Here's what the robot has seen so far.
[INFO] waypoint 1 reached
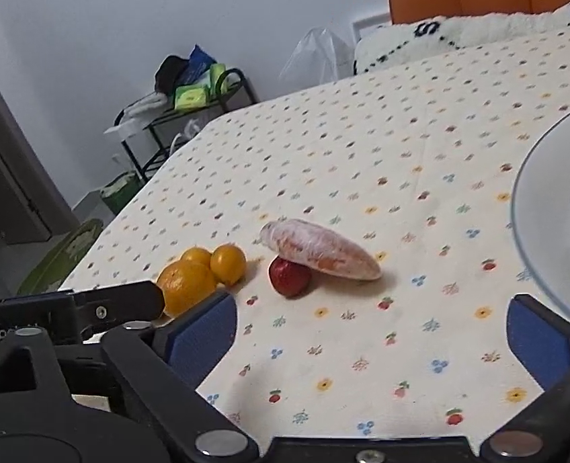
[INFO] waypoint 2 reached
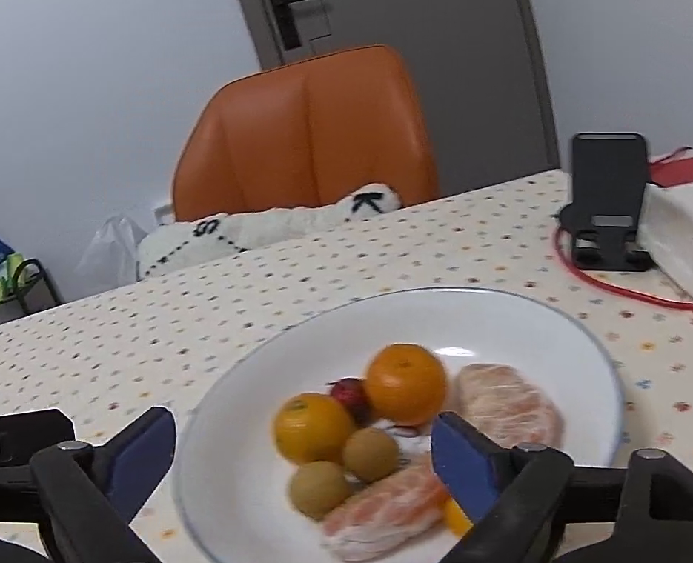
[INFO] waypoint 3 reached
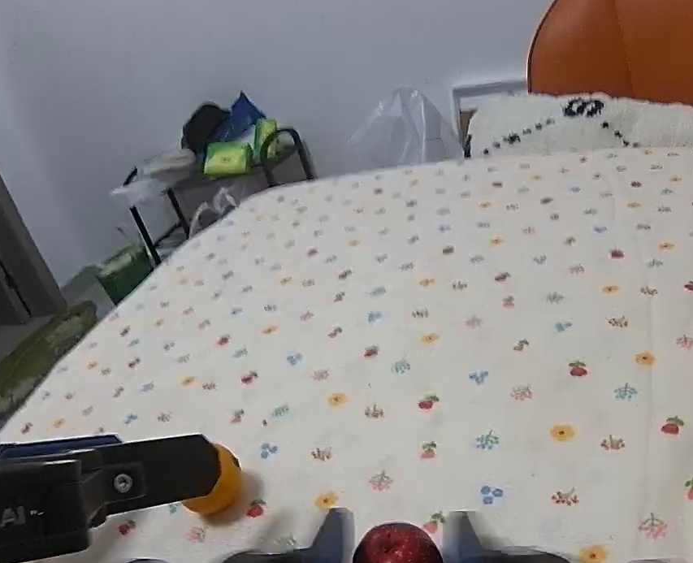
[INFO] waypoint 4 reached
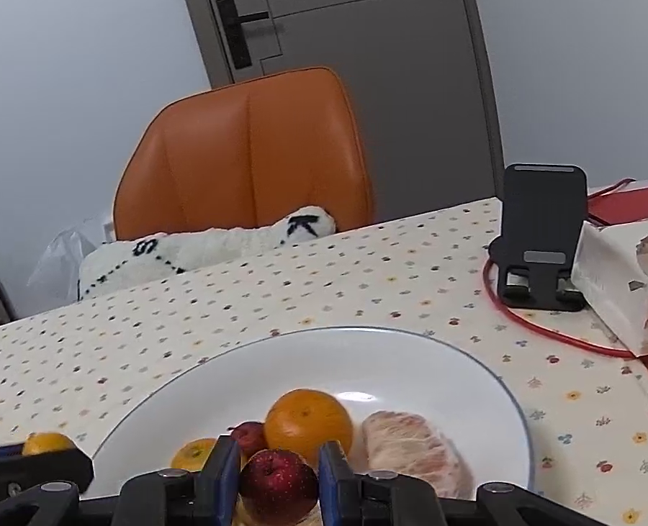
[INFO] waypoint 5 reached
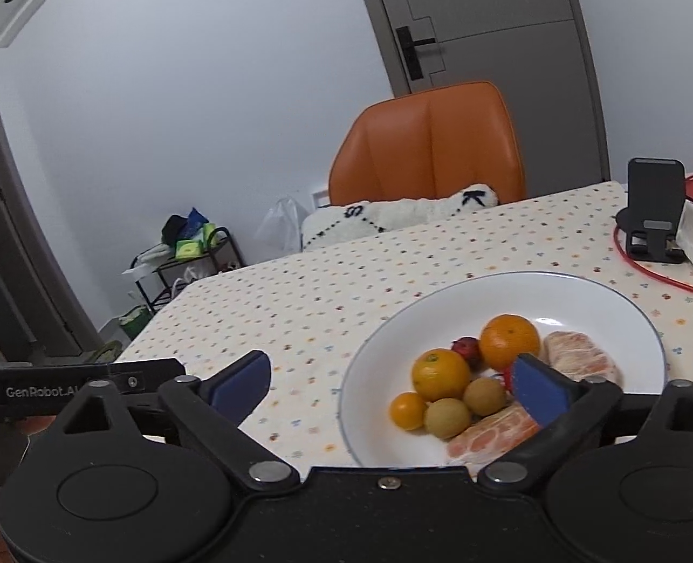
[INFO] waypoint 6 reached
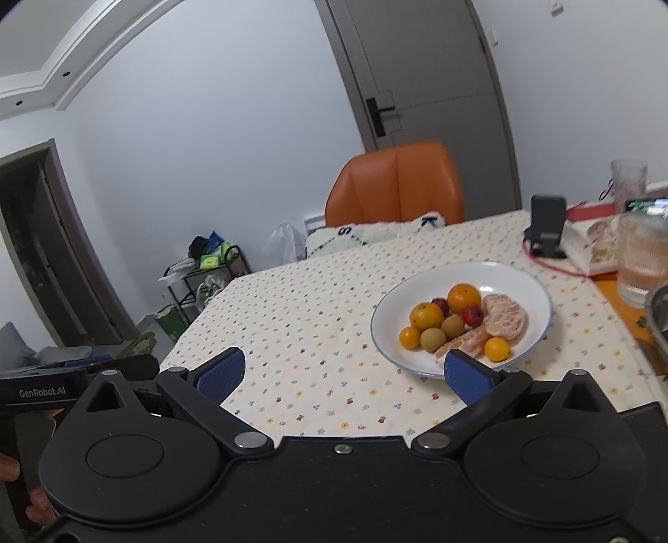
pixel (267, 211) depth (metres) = 1.97
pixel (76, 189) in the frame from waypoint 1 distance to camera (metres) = 2.81
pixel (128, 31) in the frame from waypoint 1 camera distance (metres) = 2.06
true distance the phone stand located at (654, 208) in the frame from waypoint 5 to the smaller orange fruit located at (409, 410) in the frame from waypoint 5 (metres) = 0.31
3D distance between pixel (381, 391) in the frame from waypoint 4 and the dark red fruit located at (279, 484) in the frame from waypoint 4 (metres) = 0.16
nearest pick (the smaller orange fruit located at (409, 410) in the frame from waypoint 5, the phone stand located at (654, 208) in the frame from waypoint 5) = smaller orange fruit
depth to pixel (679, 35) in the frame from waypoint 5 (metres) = 0.63
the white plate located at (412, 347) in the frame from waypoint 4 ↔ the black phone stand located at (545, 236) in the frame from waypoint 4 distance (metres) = 0.16
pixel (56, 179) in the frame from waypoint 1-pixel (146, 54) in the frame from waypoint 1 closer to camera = pixel (146, 54) in the frame from waypoint 1
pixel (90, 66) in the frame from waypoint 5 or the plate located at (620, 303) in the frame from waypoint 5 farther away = pixel (90, 66) in the frame from waypoint 5
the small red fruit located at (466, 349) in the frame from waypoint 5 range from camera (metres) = 0.27
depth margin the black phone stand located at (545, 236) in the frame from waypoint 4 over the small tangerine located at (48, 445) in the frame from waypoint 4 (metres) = 0.19
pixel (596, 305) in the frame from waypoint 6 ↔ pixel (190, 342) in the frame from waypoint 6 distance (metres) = 0.65
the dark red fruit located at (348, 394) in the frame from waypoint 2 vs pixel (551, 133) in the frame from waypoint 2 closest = dark red fruit located at (348, 394) in the frame from waypoint 2
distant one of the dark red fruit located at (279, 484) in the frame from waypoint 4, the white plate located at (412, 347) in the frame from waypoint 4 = white plate
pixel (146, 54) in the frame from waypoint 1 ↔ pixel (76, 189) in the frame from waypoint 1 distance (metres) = 1.08
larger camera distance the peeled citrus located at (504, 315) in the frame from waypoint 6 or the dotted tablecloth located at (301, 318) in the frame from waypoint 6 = dotted tablecloth
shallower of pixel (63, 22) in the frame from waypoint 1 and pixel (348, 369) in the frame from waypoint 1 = pixel (348, 369) in the frame from waypoint 1
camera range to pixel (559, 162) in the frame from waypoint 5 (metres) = 1.56
